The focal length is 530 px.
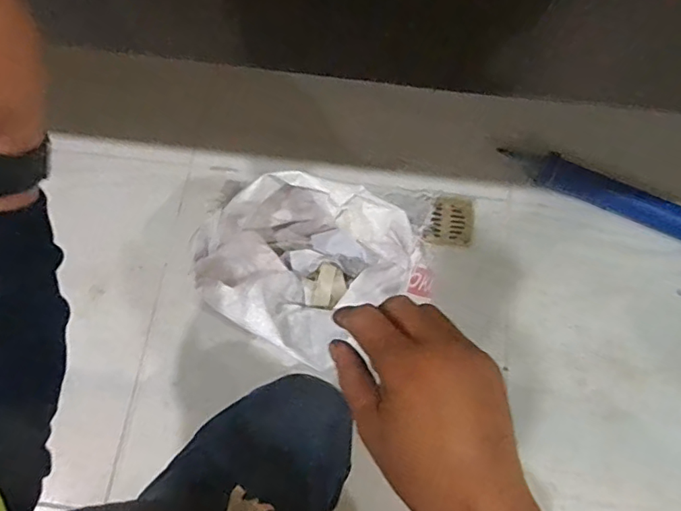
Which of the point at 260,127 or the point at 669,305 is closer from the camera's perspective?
the point at 669,305

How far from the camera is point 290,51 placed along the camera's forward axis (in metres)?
0.335

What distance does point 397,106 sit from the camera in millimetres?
973

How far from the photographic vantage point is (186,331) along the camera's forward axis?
892 millimetres

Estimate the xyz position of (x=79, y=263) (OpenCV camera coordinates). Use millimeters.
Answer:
(-462, 15, 930)

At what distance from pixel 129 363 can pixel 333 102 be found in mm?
593

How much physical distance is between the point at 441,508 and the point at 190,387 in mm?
664

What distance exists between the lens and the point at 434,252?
3.062ft

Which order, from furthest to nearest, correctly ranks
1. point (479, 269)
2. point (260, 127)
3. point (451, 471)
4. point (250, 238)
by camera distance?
point (260, 127) > point (479, 269) > point (250, 238) > point (451, 471)

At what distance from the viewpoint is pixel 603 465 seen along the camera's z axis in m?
0.812

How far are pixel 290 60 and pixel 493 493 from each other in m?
0.274

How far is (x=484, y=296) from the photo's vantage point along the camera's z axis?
2.987 feet

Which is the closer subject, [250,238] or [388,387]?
[388,387]

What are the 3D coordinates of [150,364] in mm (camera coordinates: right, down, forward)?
(-318, 182, 880)

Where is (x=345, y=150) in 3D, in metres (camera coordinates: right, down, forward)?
(0.010, -0.204, 1.023)

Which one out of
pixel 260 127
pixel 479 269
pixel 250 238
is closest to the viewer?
pixel 250 238

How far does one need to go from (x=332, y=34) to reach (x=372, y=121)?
26.69 inches

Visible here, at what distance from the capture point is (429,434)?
265 millimetres

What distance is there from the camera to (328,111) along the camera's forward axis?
1009mm

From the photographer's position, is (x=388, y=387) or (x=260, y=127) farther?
(x=260, y=127)

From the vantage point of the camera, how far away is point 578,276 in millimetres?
932

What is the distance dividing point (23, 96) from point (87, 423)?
2.381 feet

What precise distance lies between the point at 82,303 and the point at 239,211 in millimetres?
409
